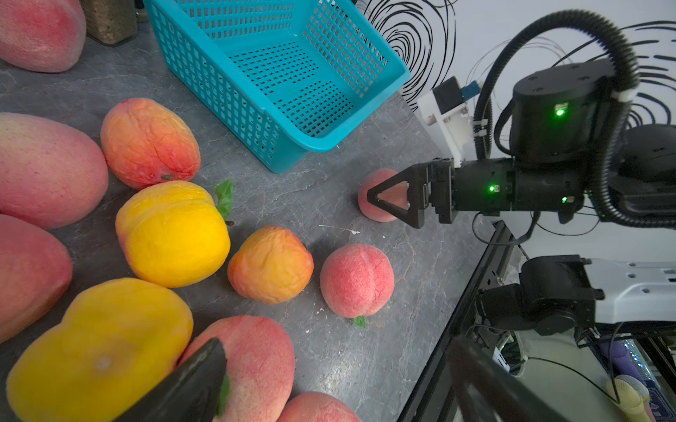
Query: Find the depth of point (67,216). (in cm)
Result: Approx. 16 cm.
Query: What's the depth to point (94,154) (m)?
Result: Approx. 0.17 m.
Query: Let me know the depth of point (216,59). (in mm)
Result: Approx. 202 mm.
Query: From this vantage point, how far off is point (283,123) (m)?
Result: Approx. 0.21 m.
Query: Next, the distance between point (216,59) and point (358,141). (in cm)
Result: Approx. 28 cm.
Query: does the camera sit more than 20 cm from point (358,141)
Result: Yes.
